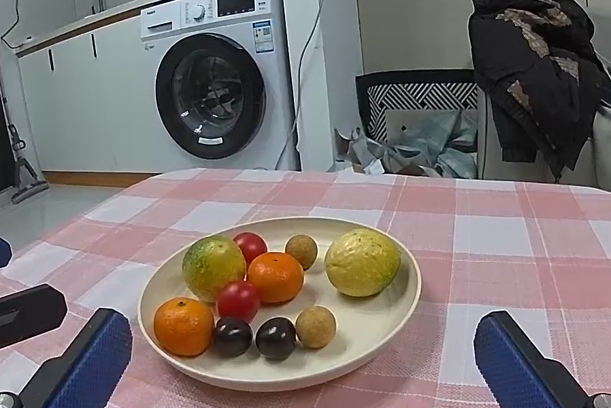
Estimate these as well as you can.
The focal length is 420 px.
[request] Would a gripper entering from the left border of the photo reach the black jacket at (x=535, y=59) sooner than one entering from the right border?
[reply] no
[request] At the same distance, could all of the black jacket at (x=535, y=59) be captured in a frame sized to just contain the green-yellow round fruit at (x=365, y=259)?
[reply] no
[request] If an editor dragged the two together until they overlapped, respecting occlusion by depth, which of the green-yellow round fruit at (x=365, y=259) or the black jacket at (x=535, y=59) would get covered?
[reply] the black jacket
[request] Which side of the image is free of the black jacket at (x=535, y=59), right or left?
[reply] left
